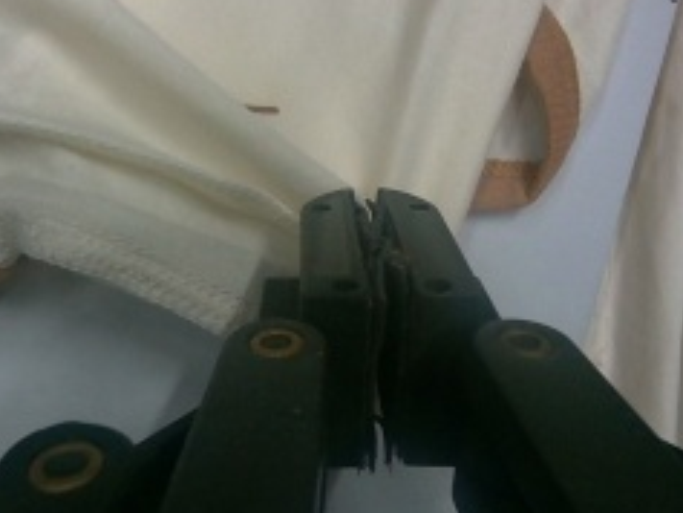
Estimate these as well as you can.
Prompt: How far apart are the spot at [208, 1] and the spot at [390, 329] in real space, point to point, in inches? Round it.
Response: Around 3 inches.

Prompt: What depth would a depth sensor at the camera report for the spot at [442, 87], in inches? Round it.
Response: Around 5 inches.

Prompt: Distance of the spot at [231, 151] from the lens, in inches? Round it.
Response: Around 4 inches.

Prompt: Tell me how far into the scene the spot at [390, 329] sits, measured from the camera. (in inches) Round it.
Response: Around 3 inches.

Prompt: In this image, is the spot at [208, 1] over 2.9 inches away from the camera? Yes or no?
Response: Yes.

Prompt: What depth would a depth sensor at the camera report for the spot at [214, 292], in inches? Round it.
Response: Around 3 inches.

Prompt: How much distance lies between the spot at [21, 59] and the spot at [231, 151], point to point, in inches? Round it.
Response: Around 2 inches.

